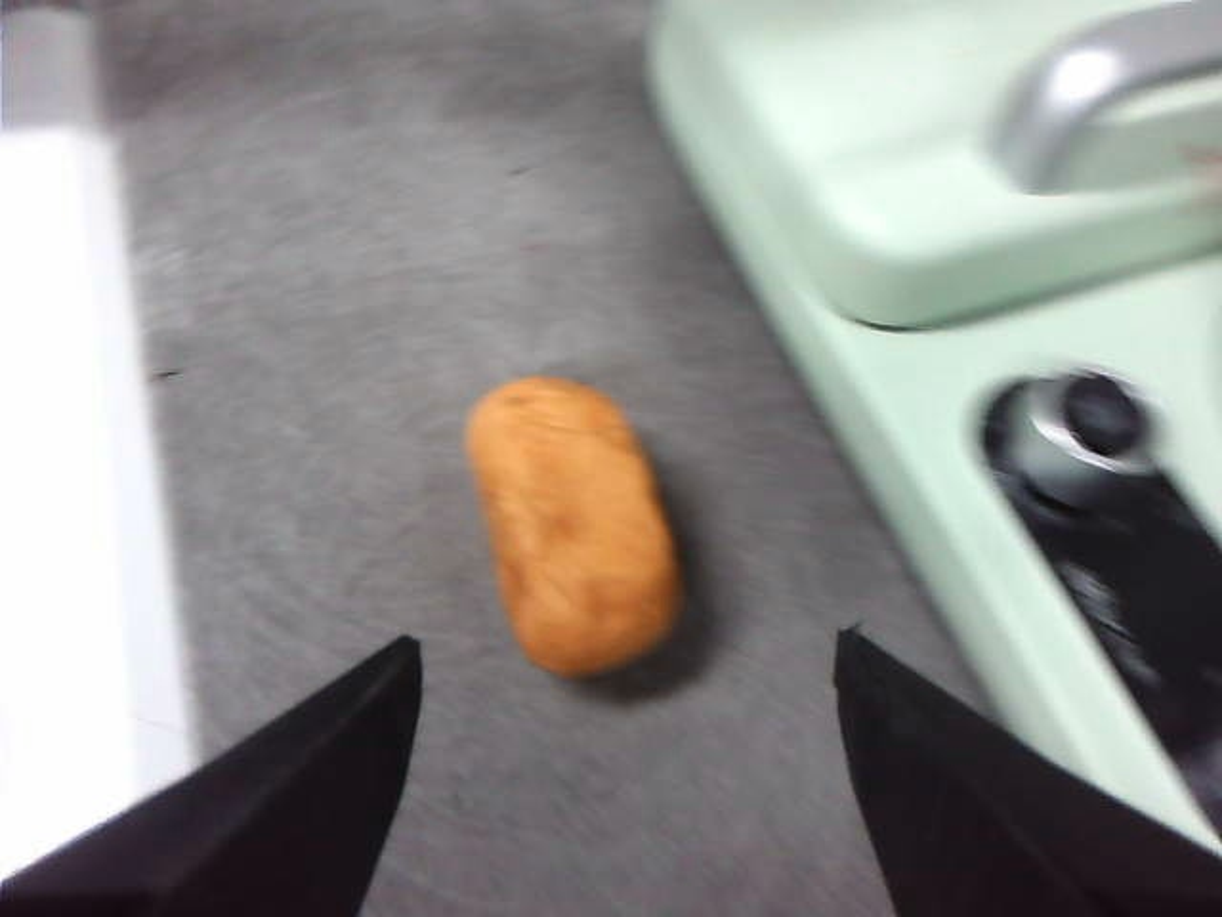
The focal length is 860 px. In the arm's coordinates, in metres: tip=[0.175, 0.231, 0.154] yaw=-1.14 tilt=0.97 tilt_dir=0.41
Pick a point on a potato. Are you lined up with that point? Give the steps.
Potato: pixel (575, 522)
Going straight down, the gripper lands at: (608, 842)
Offset right in the image ≈ -0.011 m
Offset up in the image ≈ 0.070 m
Image right, in the arm's axes = (cos(yaw), sin(yaw)) = (cos(-1.14), sin(-1.14)) = (0.418, -0.909)
Image up, in the arm's axes = (-sin(yaw), cos(yaw)) = (0.909, 0.418)
Move = offset right * image right + offset up * image up = -0.011 * (0.418, -0.909) + 0.070 * (0.909, 0.418) = (0.059, 0.039) m
Target = tip + move = (0.175, 0.231) + (0.059, 0.039) = (0.234, 0.270) m
Distance to move = sqrt(0.059^2 + 0.039^2) = 0.071 m
Lined up (within 0.02 m)? 0.071 >= 0.02, so no
